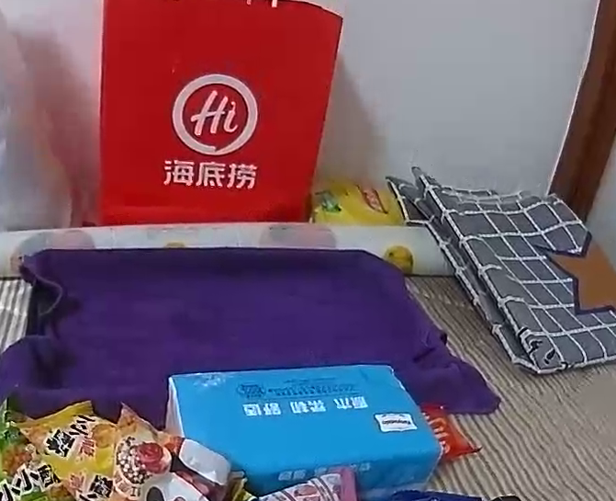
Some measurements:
The z-distance from the camera to the spot at (469, 183) is 818 mm.
The z-distance from the camera to the spot at (588, 372) is 536 mm.
The z-distance from the camera to the spot at (338, 323) is 516 mm.
The z-distance from the camera to the spot at (272, 144) is 578 mm.
The z-distance from the camera to the spot at (306, 244) is 581 mm.
The z-distance from the camera to the spot at (514, 71) is 744 mm.
Looking through the camera, the spot at (464, 168) is about 803 mm away.
distance from the spot at (338, 323) to the spot at (272, 144) is roughly 196 mm
